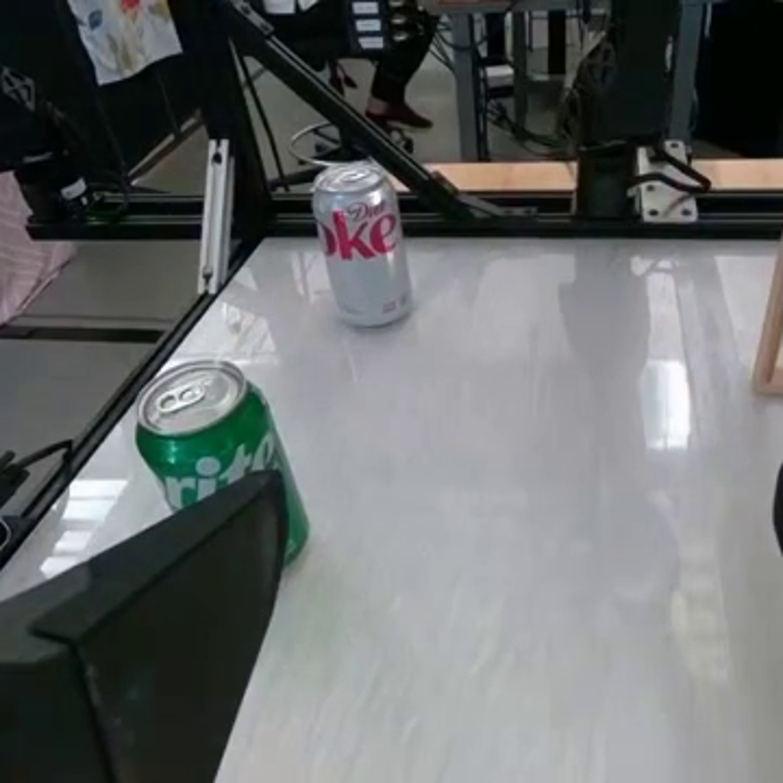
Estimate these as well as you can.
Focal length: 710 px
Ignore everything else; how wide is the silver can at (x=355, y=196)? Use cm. 6.3
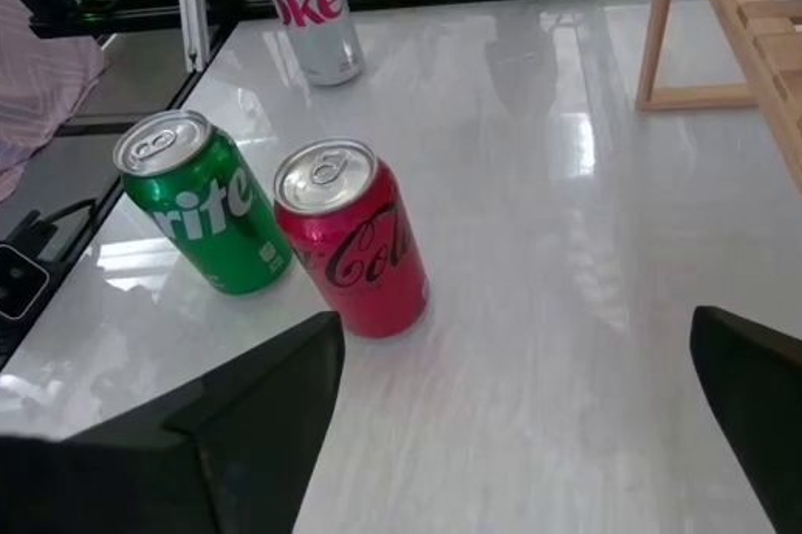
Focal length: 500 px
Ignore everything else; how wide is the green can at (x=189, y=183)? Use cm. 6.5
